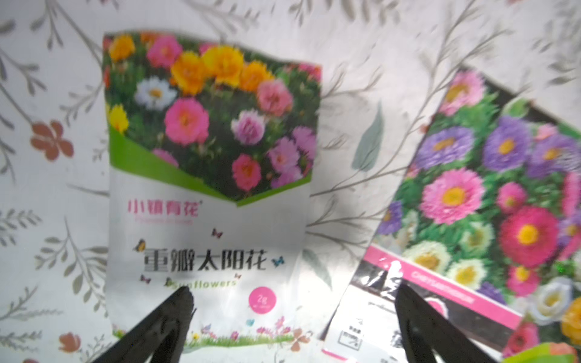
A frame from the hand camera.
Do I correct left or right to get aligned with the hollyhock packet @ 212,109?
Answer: Left
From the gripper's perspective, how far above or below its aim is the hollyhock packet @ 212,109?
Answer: Up by 2.9 inches
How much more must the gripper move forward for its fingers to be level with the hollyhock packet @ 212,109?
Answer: Approx. 1.6 inches
